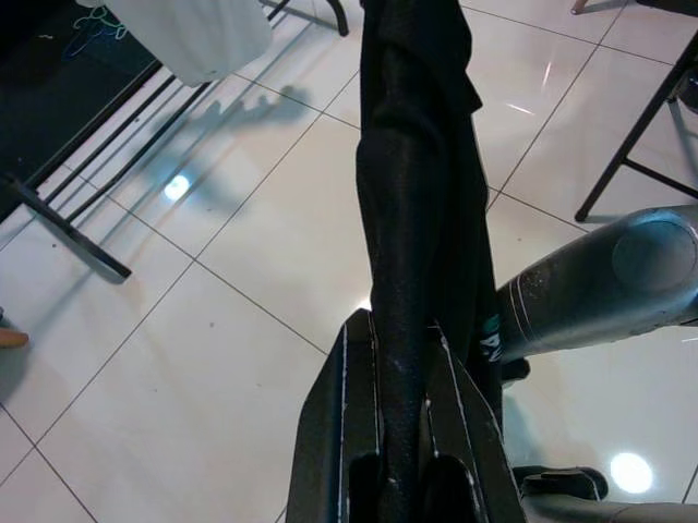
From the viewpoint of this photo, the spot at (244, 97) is 1.384 m away.
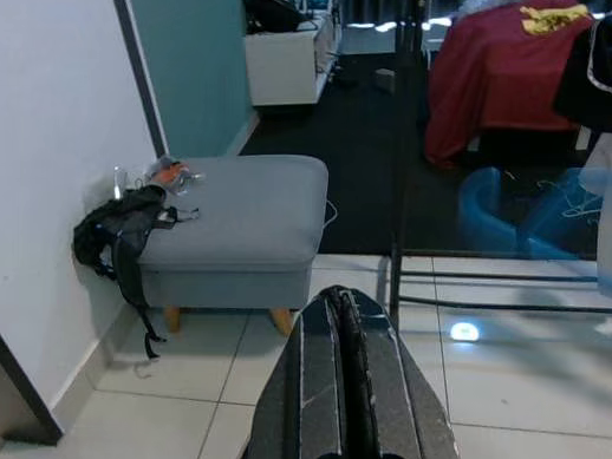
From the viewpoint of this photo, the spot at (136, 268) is 1.086 m away.
